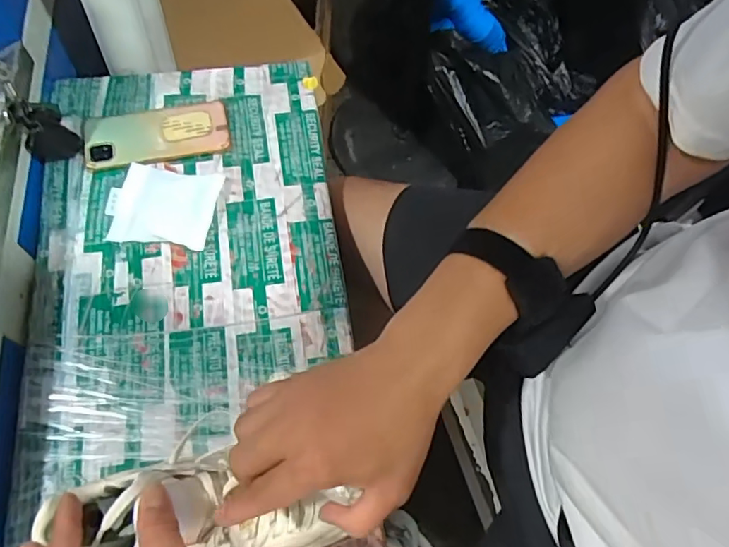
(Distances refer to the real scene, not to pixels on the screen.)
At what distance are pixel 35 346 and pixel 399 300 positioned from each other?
389mm

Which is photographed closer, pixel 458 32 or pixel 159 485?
pixel 159 485

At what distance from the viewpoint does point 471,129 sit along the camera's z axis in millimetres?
1315

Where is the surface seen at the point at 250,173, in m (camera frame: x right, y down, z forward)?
(-0.133, -0.116, 0.642)

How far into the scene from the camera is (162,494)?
36.9 cm

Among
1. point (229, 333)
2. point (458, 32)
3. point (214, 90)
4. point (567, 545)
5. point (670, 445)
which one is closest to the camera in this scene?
point (670, 445)

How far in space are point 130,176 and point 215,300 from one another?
0.591ft

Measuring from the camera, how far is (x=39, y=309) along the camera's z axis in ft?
1.815

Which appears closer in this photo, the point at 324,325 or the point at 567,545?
the point at 567,545

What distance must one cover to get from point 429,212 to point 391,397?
0.340 metres

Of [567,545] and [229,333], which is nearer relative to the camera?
[567,545]

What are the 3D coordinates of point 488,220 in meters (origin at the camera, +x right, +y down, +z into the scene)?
(0.084, -0.036, 0.372)

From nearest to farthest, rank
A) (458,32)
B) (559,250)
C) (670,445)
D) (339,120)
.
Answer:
(670,445)
(559,250)
(458,32)
(339,120)

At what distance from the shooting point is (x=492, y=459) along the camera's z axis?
515mm

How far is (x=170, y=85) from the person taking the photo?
2.286 feet

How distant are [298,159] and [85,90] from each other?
0.939 feet

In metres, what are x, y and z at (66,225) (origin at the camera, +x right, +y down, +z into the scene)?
(-0.324, -0.052, 0.597)

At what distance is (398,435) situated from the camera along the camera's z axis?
34.5 centimetres

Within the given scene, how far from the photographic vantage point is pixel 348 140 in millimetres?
1491

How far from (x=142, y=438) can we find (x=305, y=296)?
20.3 cm

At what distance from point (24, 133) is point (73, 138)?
0.048 m

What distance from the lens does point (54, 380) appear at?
521 millimetres

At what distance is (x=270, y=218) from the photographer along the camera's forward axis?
24.15 inches
